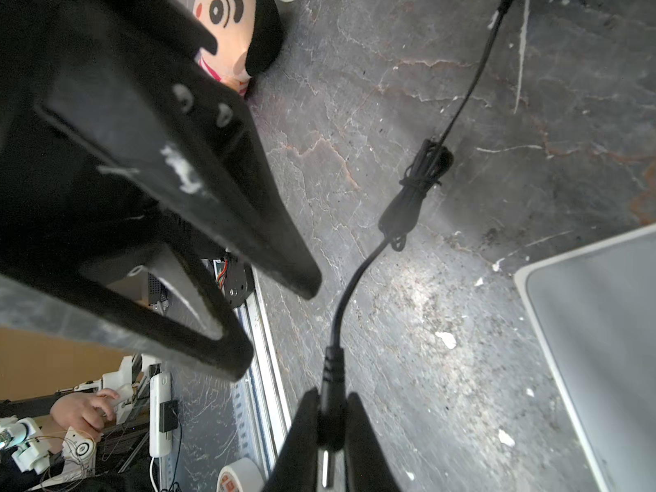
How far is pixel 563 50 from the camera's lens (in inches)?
5.34

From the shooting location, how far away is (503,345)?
0.479ft

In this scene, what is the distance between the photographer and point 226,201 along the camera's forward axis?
2.78 inches

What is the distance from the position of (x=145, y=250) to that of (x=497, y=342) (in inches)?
6.94

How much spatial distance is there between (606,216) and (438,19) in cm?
15.9

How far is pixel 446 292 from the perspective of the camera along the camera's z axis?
171 millimetres

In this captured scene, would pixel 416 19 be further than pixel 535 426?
Yes

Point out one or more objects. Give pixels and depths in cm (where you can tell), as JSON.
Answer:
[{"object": "plug", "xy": [333, 374], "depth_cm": 8.3}, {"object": "table", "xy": [423, 298], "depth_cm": 18.2}, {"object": "thin cord", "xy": [419, 179]}, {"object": "flat white switch", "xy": [636, 341], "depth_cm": 10.9}]

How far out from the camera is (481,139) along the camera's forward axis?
16.2cm

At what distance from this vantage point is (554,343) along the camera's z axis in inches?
4.89

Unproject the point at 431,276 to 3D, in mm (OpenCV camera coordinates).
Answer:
(68, 19, 179)

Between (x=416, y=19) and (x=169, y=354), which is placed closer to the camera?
(x=169, y=354)

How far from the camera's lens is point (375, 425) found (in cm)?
20.3

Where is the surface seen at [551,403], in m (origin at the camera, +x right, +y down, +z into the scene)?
(0.107, 0.071, 0.130)

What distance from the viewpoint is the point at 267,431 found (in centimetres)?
31.1

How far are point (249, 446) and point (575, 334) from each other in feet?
1.148

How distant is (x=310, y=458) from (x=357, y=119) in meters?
0.235

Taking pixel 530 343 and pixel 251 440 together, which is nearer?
pixel 530 343
